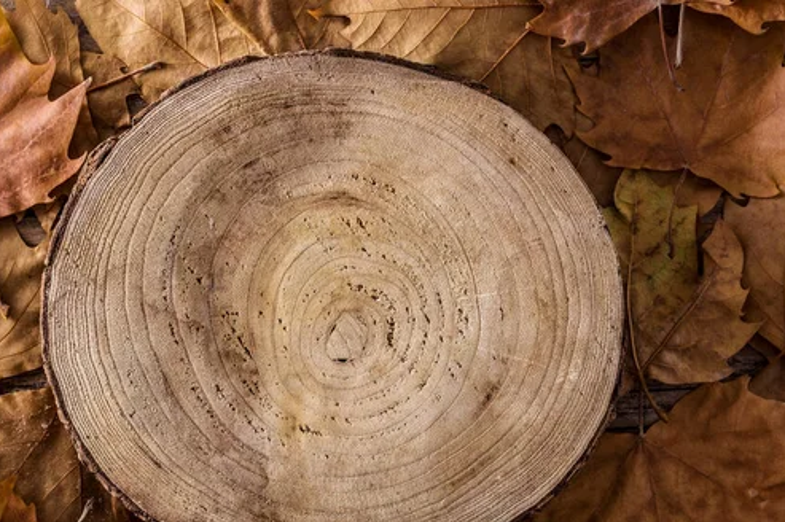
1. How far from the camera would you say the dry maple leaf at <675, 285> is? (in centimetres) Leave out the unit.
62.5
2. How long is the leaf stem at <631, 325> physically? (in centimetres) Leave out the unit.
9.8
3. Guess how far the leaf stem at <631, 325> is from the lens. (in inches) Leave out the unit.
24.5
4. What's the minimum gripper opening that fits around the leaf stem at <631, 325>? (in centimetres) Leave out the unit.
0.2
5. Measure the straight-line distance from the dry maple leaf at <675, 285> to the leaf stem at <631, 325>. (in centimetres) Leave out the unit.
2.8
